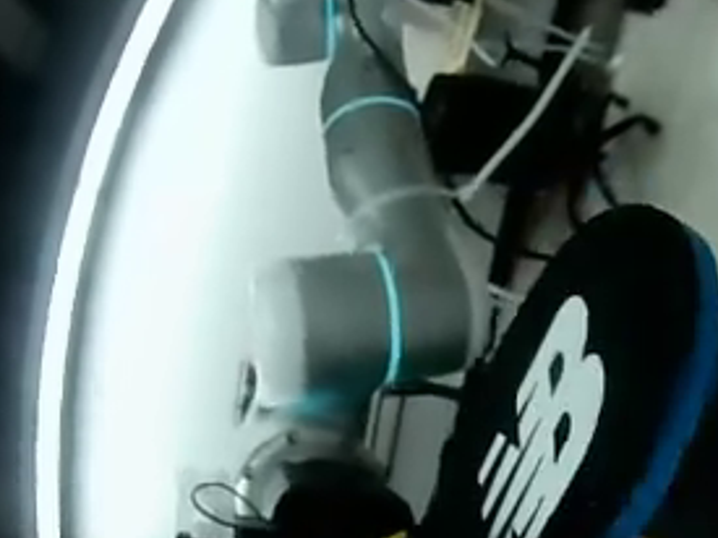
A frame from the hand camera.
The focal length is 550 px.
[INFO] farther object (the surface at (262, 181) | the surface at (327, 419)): surface at (262, 181)
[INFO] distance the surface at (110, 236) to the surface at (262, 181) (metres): 0.99
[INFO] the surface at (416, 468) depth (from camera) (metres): 3.15
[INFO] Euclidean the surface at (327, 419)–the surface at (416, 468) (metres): 2.99
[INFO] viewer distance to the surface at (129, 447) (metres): 3.07
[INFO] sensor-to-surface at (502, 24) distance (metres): 2.80
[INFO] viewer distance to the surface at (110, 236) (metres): 3.11
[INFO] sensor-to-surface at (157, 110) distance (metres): 3.14
